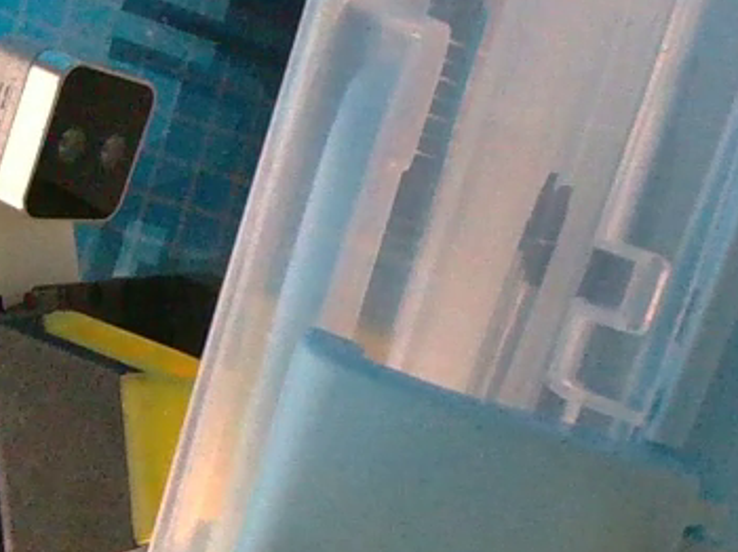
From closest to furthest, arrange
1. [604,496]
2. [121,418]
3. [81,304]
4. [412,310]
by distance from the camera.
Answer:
[604,496], [412,310], [121,418], [81,304]

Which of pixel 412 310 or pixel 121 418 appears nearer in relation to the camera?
pixel 412 310

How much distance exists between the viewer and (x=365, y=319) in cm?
12.0

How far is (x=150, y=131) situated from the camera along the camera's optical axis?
747 mm

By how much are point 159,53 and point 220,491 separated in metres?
0.682

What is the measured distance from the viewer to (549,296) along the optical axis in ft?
0.370

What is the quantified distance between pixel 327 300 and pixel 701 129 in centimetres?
5.6

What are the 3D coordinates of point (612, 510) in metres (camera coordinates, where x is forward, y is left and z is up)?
(0.089, -0.027, -0.026)

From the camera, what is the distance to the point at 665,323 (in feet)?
0.346

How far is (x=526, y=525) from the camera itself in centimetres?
9.0

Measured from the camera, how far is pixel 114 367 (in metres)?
0.167

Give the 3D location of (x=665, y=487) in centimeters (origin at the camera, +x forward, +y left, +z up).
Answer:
(8.9, -3.3, -2.3)

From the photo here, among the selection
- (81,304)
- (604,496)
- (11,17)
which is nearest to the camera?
(604,496)

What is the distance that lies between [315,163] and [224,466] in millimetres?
48

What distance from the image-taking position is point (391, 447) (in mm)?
93

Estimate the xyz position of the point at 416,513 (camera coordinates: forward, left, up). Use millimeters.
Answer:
(92, -5, -27)

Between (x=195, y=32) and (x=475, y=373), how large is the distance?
2.285ft

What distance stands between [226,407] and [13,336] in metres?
0.067

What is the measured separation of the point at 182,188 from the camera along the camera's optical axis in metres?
0.753

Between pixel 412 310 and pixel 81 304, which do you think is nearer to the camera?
pixel 412 310

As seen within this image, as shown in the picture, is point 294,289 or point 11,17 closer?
point 294,289

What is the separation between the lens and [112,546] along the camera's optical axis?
0.167 metres
